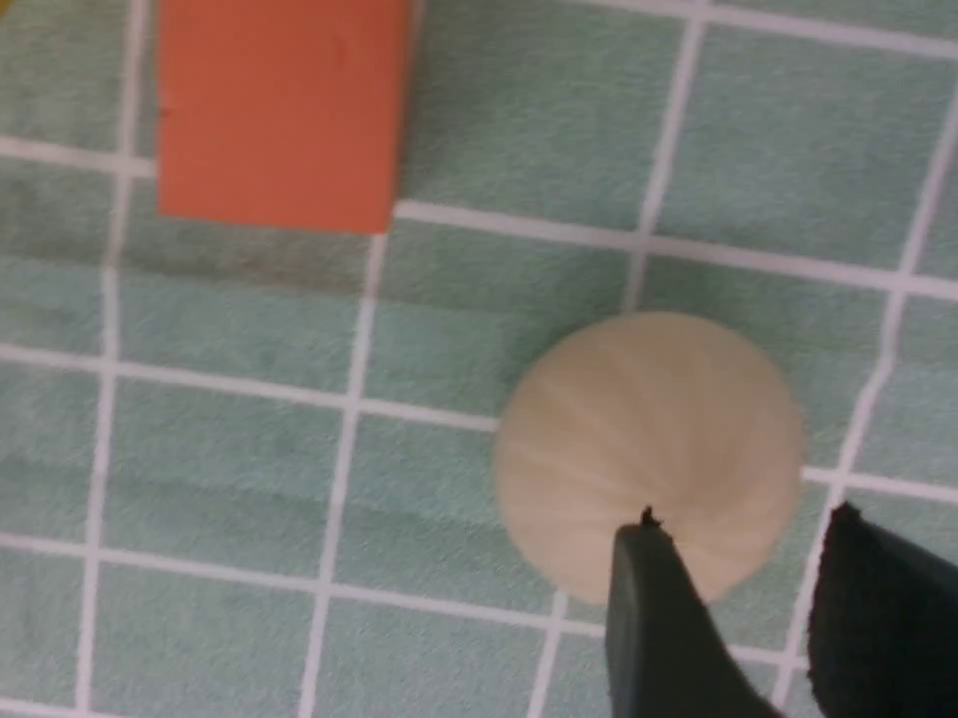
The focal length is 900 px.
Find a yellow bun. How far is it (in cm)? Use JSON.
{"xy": [650, 422], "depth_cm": 14.1}
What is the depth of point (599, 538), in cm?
14.6
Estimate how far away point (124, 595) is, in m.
0.19
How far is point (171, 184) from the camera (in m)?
0.14
